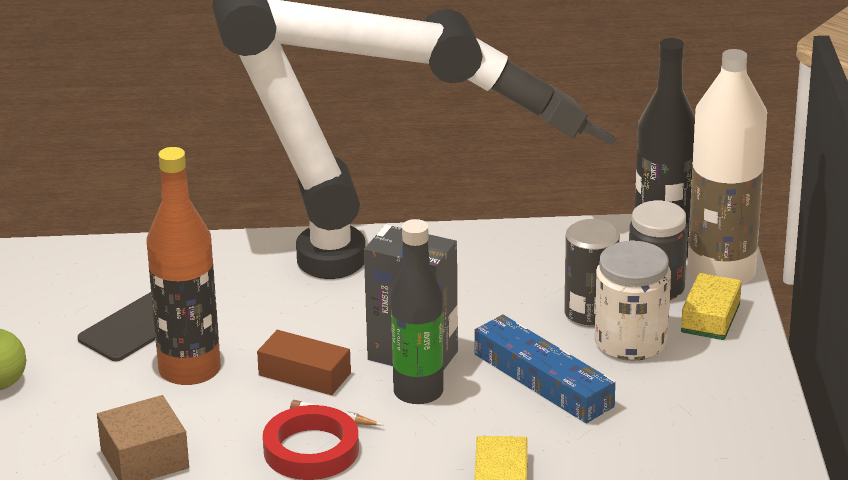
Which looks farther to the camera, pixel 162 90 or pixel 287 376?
pixel 162 90

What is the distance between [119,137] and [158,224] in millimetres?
1867

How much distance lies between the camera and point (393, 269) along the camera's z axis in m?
2.827

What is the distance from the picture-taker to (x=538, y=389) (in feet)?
9.346

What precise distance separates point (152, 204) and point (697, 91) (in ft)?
3.659

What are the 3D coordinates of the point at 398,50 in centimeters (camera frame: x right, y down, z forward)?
(-3.2, -23.6, 298.7)

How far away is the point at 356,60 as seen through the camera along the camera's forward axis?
4869 mm

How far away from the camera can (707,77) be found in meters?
4.786

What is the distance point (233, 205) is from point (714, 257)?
5.129ft

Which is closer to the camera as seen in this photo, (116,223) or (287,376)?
(287,376)

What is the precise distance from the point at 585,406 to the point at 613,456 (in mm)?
74

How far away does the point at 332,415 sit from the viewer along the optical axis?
9.135 feet

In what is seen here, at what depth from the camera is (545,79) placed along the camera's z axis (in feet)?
15.713

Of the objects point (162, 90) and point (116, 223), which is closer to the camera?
point (116, 223)

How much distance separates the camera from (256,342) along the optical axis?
9.689ft

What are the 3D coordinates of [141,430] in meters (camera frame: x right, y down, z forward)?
(-0.320, 0.216, 2.715)

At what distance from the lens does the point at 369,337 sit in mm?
2897
